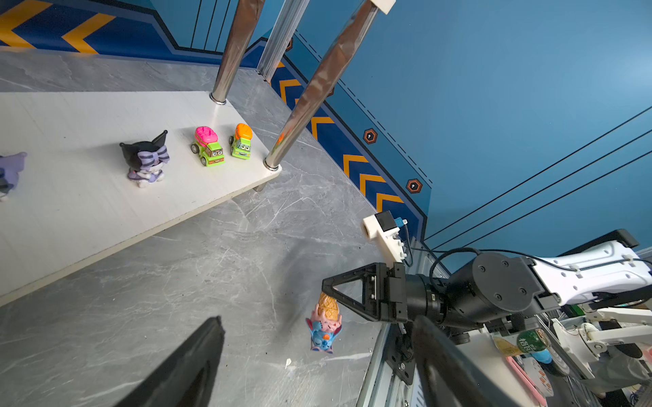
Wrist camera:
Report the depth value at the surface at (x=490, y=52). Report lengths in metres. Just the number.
0.514

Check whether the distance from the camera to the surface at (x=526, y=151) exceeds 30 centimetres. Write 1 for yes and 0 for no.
1

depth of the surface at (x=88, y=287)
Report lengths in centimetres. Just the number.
24.7

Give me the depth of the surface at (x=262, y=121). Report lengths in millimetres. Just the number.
600

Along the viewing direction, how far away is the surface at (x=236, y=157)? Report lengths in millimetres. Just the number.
384

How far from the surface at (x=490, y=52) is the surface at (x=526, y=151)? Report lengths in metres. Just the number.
0.232

